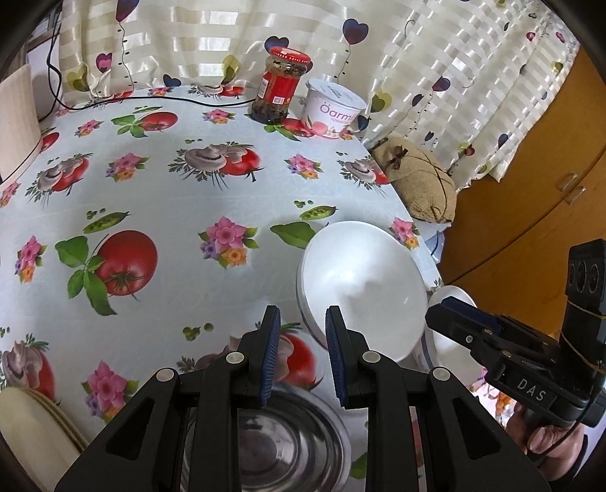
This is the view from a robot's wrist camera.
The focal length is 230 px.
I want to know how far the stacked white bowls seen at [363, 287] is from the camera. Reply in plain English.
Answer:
Somewhere near 189 mm.
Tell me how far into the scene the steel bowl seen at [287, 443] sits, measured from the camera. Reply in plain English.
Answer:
It's roughly 142 mm from the lens.
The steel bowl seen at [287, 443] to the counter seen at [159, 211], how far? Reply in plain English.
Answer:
I get 246 mm.
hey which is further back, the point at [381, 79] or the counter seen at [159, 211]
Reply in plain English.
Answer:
It's the point at [381, 79].
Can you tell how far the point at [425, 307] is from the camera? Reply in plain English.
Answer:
I'd estimate 166 mm.
